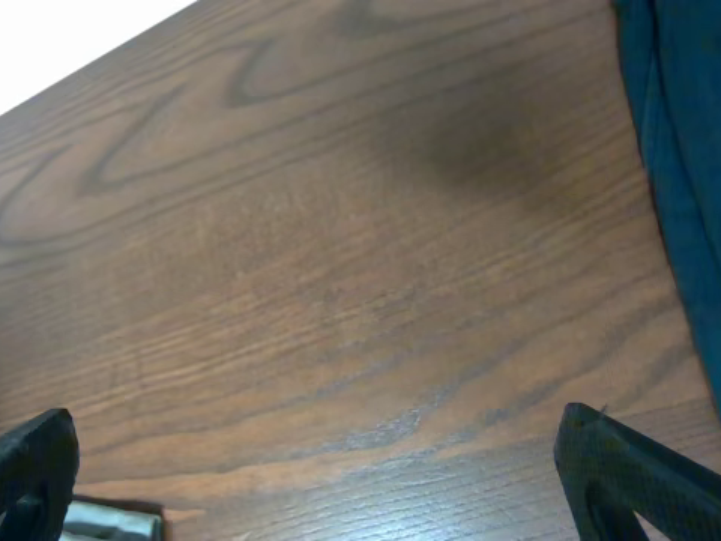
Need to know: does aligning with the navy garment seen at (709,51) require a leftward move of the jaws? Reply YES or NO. NO.
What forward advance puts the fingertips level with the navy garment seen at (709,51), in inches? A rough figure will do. 7
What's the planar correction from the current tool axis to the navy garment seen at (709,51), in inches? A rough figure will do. 7 right, then 3 up
